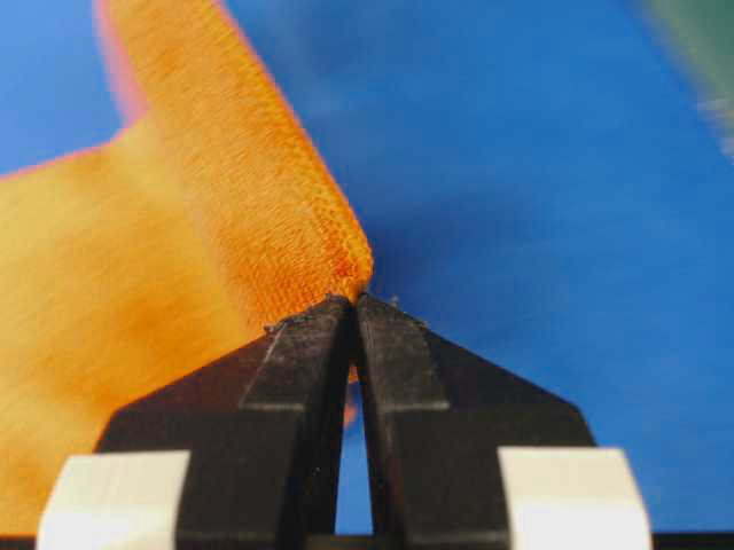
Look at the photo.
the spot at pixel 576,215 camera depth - 310 mm.
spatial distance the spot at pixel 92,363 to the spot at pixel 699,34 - 298 mm.
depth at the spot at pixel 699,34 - 339 mm.
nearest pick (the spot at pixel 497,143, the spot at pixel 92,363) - The spot at pixel 92,363.
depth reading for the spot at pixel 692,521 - 271 mm.
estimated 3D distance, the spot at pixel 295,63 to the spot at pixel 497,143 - 97 mm.
